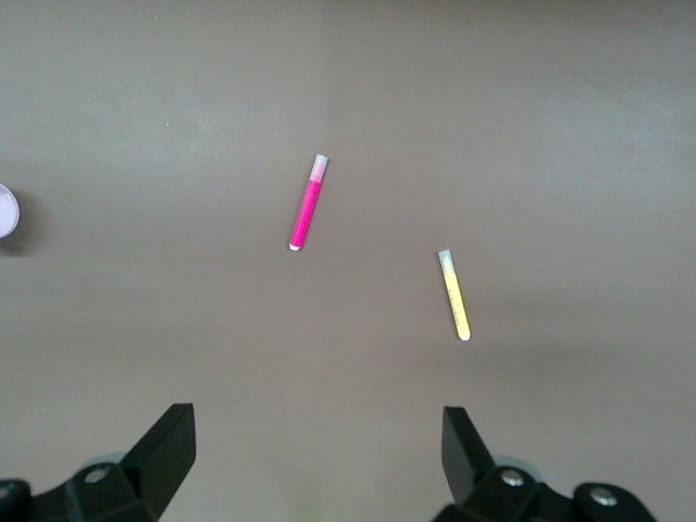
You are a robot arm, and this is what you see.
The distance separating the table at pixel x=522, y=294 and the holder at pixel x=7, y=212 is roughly 72.7 centimeters.
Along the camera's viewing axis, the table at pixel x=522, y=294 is 59.7 centimeters out.
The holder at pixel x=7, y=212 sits 57.5 centimeters from the camera.
